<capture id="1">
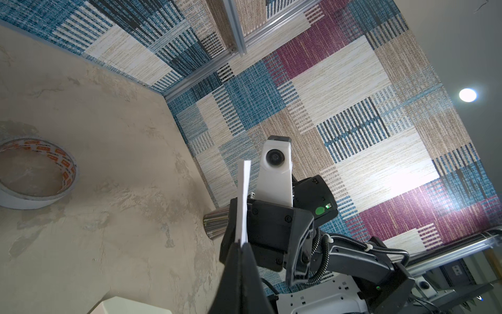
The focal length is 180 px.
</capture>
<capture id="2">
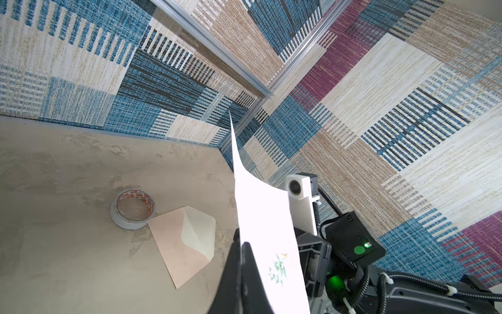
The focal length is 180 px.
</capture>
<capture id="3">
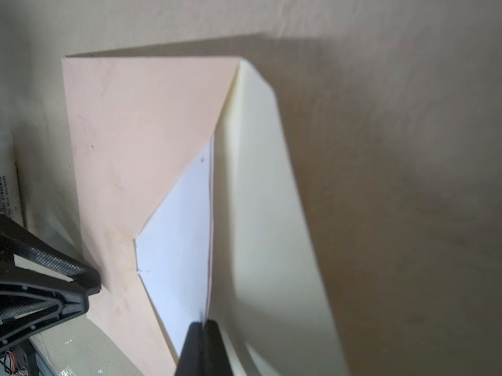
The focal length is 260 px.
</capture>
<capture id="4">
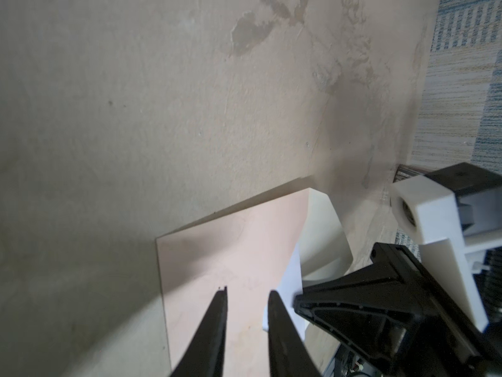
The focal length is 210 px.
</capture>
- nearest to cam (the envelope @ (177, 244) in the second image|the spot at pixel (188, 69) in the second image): envelope @ (177, 244) in the second image
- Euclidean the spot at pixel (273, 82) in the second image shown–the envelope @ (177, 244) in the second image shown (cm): 73.8
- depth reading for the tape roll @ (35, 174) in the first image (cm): 24.6
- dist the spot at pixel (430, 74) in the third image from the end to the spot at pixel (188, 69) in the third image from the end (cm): 77.8
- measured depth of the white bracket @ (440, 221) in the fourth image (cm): 12.0
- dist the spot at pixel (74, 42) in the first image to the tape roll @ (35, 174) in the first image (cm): 33.6
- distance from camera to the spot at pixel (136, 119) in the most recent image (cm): 7.5
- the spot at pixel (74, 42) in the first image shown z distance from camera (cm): 41.5
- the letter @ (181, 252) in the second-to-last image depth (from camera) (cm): 9.8
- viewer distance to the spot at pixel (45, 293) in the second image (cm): 25.9
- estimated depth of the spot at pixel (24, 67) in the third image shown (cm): 13.8
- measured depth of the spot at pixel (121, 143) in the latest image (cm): 7.3
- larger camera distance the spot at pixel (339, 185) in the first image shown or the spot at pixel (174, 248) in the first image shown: spot at pixel (339, 185) in the first image shown
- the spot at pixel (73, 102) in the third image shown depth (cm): 11.6
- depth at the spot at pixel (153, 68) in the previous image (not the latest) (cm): 8.4
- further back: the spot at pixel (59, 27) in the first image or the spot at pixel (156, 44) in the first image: spot at pixel (156, 44) in the first image
